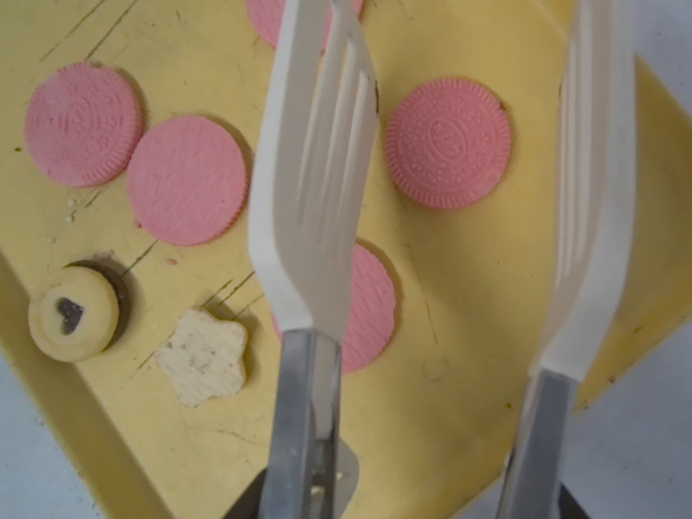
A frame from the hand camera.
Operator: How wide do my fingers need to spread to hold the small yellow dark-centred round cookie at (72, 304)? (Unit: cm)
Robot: approx. 3.1 cm
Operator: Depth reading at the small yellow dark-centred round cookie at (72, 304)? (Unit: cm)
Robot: approx. 14.2 cm
